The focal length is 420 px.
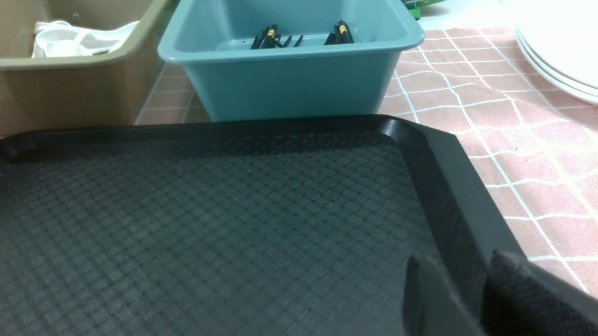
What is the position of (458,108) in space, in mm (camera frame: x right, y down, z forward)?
(157, -70, 441)

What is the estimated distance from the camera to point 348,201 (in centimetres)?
33.8

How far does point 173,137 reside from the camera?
16.02 inches

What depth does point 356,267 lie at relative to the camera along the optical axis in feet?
0.945

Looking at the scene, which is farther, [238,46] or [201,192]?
[238,46]

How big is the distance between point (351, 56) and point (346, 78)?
2.6cm

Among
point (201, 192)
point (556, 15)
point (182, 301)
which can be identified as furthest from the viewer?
point (556, 15)

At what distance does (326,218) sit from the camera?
0.323 m

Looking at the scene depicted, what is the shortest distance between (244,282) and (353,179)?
0.130m

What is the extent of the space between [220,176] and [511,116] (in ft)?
0.957

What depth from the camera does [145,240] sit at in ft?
1.022

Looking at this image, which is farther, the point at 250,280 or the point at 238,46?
the point at 238,46

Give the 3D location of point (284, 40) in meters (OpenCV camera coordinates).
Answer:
(-0.032, -0.188, 0.590)

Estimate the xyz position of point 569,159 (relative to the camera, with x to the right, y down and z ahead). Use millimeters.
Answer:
(230, -15, 374)

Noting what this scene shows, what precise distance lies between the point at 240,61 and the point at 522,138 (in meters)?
0.268

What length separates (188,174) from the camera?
369 millimetres

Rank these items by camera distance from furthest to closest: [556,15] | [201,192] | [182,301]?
[556,15], [201,192], [182,301]

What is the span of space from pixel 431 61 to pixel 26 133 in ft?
1.479

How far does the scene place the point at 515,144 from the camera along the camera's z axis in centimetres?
39.3

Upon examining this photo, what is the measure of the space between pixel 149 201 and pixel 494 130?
32.1 centimetres

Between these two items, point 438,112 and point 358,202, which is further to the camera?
point 438,112

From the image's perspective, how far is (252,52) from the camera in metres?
0.358

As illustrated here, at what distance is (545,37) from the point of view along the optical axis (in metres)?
0.490
